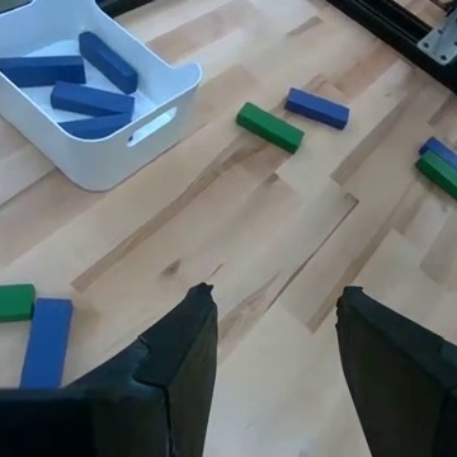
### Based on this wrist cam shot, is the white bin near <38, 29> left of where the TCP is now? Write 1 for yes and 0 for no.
1

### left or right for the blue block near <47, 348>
left

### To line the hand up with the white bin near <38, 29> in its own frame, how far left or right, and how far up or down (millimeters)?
left 216 millimetres / up 107 millimetres

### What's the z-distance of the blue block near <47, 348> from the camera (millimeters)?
roughly 287 millimetres

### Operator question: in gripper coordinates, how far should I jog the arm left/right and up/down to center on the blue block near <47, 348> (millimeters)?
left 146 millimetres / down 119 millimetres

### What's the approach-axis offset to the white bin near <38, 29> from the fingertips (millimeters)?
roughly 359 millimetres

